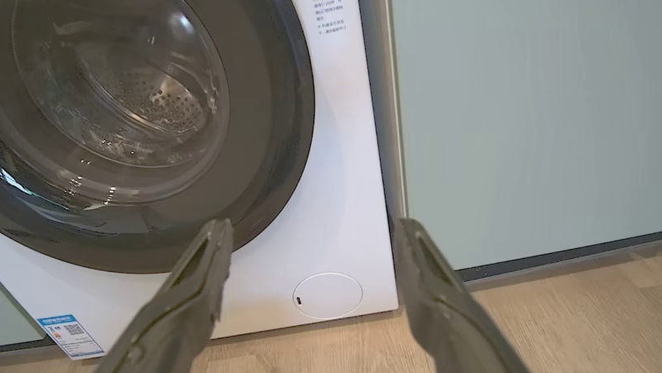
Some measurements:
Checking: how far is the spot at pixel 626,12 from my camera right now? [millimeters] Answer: I'd say 487 mm.
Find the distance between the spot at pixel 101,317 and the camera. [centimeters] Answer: It's 66.3 cm away.
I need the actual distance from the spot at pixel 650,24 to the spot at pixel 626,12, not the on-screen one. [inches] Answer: They're about 1.6 in apart.
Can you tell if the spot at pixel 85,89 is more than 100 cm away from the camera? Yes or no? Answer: No.
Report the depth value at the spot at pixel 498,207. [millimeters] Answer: 622 mm from the camera.
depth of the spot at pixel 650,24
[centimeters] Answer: Close to 49.9 cm.
